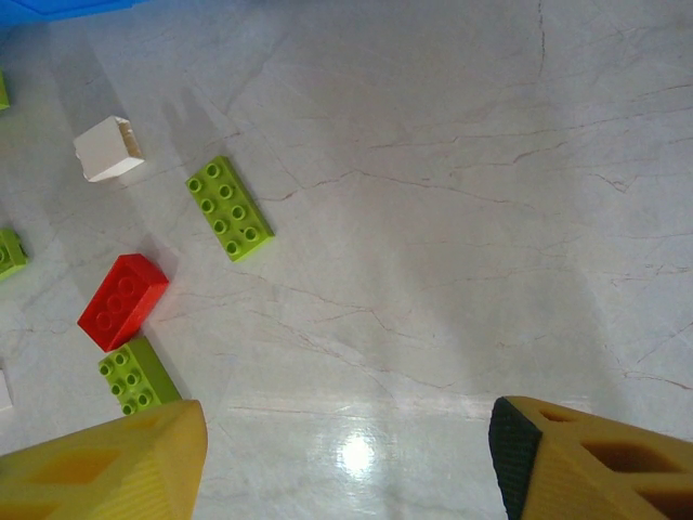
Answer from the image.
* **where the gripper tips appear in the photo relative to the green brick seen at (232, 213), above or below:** below
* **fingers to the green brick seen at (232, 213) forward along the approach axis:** 19 cm
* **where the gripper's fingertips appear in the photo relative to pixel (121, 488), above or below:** above
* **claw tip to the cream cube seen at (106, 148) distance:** 28 cm
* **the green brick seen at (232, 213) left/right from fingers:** 7 cm left
